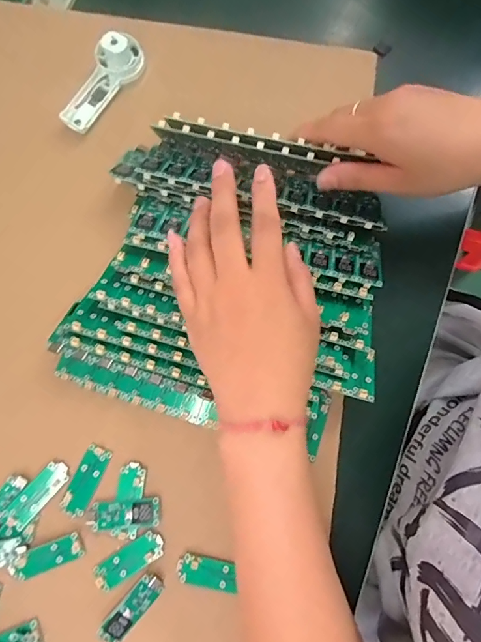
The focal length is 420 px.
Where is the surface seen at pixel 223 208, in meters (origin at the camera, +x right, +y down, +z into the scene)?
(-0.010, -0.068, 0.254)

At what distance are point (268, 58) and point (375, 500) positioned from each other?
42.3cm

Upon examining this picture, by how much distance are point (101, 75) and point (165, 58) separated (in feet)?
0.255

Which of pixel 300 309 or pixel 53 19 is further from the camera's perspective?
pixel 53 19

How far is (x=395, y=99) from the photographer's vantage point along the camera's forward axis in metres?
0.268

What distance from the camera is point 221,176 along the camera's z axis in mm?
262

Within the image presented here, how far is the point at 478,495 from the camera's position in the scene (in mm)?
218

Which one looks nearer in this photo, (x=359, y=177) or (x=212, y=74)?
(x=359, y=177)

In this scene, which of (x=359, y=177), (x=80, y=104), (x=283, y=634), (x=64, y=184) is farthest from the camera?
(x=64, y=184)

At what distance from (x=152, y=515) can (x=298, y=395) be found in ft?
0.495

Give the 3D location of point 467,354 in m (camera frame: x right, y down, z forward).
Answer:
(0.220, 0.032, 0.411)

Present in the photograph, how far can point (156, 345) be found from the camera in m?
0.301

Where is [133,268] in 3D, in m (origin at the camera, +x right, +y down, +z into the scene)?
(-0.078, -0.039, 0.309)

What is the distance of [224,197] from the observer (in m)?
0.257

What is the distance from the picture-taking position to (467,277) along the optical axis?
47.55 inches

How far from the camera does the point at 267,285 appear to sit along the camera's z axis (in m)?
0.245

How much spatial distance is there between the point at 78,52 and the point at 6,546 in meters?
0.411

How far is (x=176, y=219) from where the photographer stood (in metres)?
0.320

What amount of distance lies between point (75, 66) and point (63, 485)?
35.9cm

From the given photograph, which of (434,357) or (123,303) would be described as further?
(434,357)

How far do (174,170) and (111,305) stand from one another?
0.113 meters

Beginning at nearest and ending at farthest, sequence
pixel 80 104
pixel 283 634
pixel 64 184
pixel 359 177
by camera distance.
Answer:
pixel 283 634, pixel 359 177, pixel 80 104, pixel 64 184

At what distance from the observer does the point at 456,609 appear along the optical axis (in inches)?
7.79
